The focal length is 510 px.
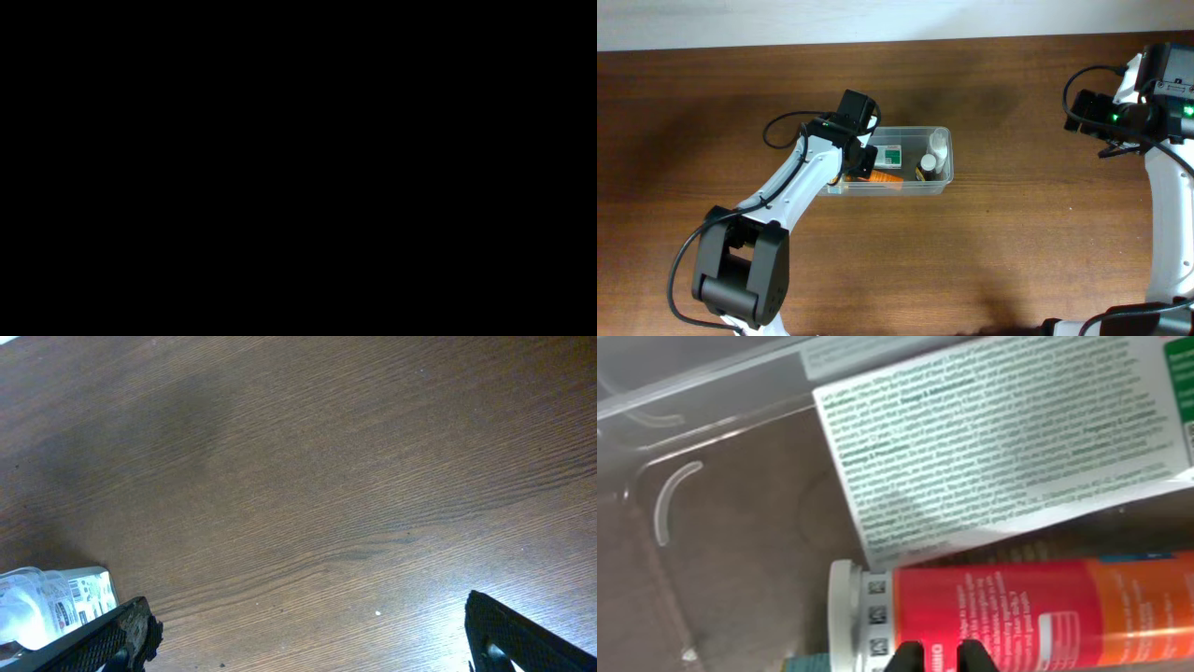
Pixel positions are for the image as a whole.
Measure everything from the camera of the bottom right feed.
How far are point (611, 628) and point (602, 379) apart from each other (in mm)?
130

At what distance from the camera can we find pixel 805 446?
162 mm

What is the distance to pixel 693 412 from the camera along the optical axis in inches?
6.32

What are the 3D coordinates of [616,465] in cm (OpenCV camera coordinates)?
(-9.1, -1.3, 17.4)

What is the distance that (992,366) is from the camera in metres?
0.118

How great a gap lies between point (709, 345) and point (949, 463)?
61mm

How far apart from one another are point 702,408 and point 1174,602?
0.143 metres

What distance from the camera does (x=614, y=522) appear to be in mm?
178

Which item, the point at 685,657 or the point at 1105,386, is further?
the point at 685,657

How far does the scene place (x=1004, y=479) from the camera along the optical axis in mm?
121

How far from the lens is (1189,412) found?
11.1cm

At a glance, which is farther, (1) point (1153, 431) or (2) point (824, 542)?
(2) point (824, 542)

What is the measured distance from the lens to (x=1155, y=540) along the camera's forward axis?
0.491 ft

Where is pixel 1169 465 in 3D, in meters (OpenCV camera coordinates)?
(0.065, -0.009, 0.114)

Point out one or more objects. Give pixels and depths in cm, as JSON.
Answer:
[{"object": "flat white cardboard box", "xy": [1071, 410], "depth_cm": 11.6}, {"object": "glossy red-to-orange cylindrical tube", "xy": [1148, 615], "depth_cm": 11.6}]

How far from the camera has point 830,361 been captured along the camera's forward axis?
123 millimetres

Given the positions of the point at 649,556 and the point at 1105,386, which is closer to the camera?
the point at 1105,386
